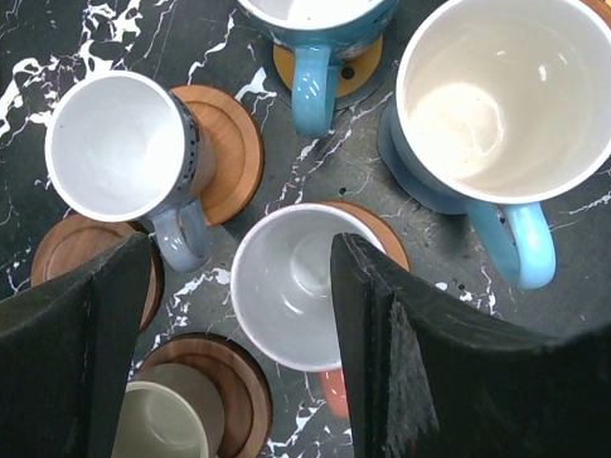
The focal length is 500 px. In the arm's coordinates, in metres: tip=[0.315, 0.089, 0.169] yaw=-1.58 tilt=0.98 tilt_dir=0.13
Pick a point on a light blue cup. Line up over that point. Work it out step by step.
Light blue cup: pixel (508, 112)
Where the gripper would land: (284, 237)
Offset right in the image ≈ 0.116 m
Offset up in the image ≈ 0.067 m
Image right, in the arm's axes = (cos(yaw), sin(yaw)) = (cos(-1.58), sin(-1.58)) = (-0.009, -1.000)
Image up, in the arm's axes = (-sin(yaw), cos(yaw)) = (1.000, -0.009)
Move = offset right × image right + offset up × image up = 0.116 × (-0.009, -1.000) + 0.067 × (1.000, -0.009) = (0.066, -0.117) m
Goal = tip + move = (0.315, 0.089) + (0.066, -0.117) = (0.381, -0.028) m
Length of the move = √(0.066² + (-0.117)²) = 0.134 m
Lined up before the move (within 0.02 m)? 0.134 ≥ 0.02, so no
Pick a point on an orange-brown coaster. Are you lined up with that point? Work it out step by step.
Orange-brown coaster: pixel (224, 118)
Where the gripper would land: (284, 237)
Offset right in the image ≈ -0.045 m
Offset up in the image ≈ 0.072 m
Image right, in the arm's axes = (cos(yaw), sin(yaw)) = (cos(-1.58), sin(-1.58)) = (-0.009, -1.000)
Image up, in the arm's axes = (-sin(yaw), cos(yaw)) = (1.000, -0.009)
Move = offset right × image right + offset up × image up = -0.045 × (-0.009, -1.000) + 0.072 × (1.000, -0.009) = (0.072, 0.044) m
Goal = tip + move = (0.315, 0.089) + (0.072, 0.044) = (0.387, 0.133) m
Length of the move = √(0.072² + 0.044²) = 0.084 m
Lined up (within 0.02 m)? 0.084 ≥ 0.02, so no
